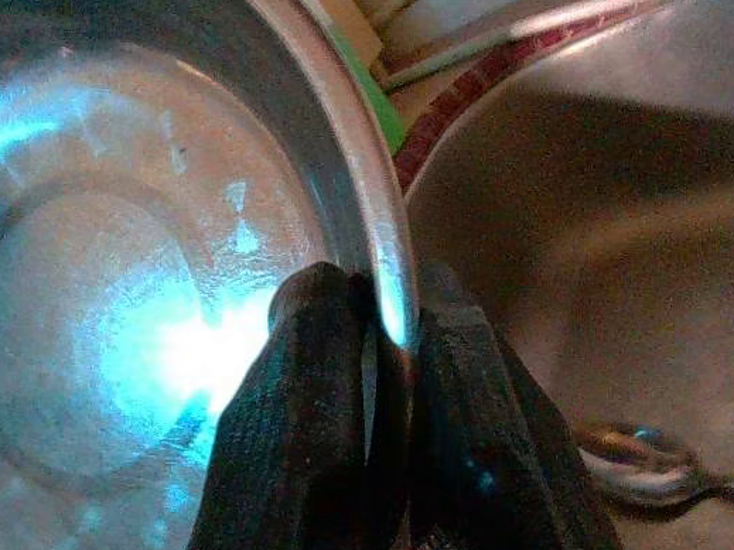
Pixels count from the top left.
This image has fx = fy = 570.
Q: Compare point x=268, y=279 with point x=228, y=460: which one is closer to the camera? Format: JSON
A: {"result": "point x=228, y=460"}
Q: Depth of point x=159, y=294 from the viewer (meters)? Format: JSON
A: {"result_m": 0.126}
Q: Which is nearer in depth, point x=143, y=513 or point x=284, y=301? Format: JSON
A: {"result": "point x=284, y=301"}
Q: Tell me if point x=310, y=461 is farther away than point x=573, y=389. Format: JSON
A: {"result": false}
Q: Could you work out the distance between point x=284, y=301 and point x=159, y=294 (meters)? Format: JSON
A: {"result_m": 0.060}
